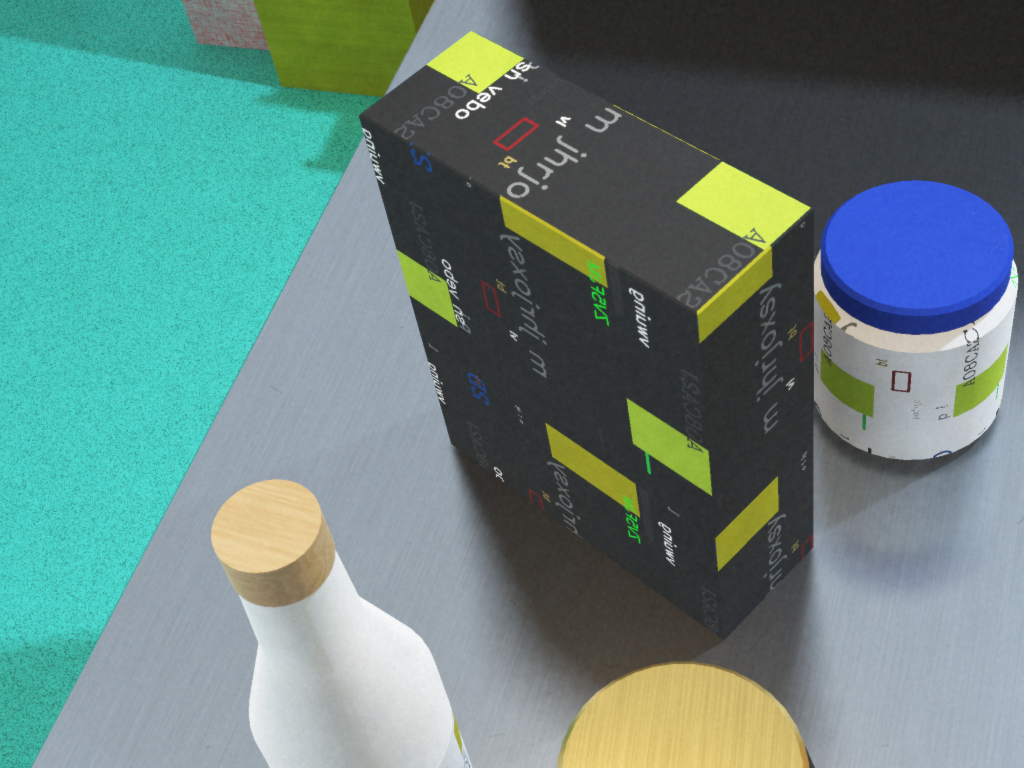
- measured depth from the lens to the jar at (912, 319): 62.2 centimeters
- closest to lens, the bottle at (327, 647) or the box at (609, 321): the bottle
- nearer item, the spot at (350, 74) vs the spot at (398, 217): the spot at (398, 217)
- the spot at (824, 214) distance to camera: 79.2 centimeters
